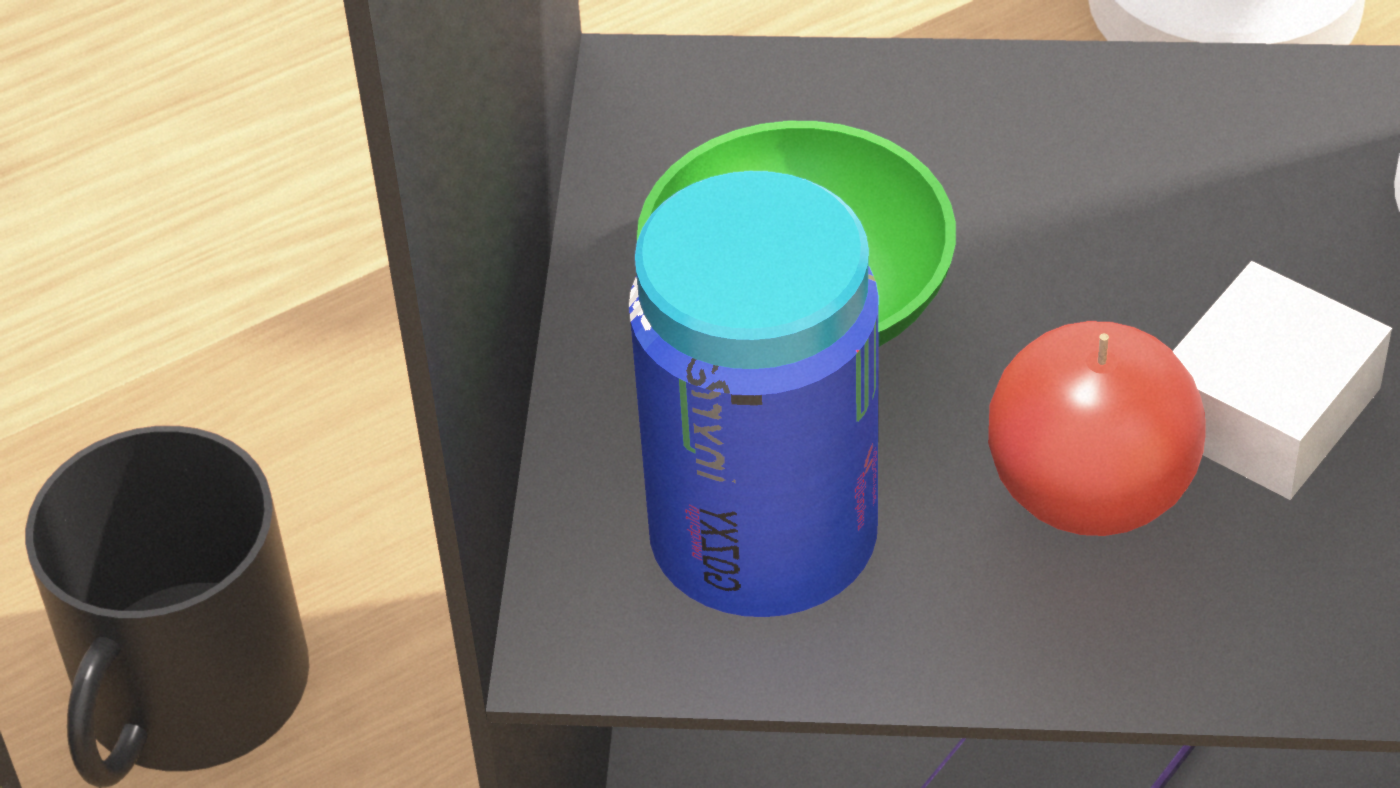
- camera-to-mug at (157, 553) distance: 119.5 cm
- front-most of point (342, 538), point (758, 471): Point (758, 471)
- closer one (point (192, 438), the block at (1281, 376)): The block at (1281, 376)
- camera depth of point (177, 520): 118.3 cm
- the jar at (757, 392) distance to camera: 76.3 cm
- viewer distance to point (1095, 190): 94.5 cm
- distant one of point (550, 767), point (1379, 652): Point (550, 767)
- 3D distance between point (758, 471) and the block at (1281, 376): 16.8 cm
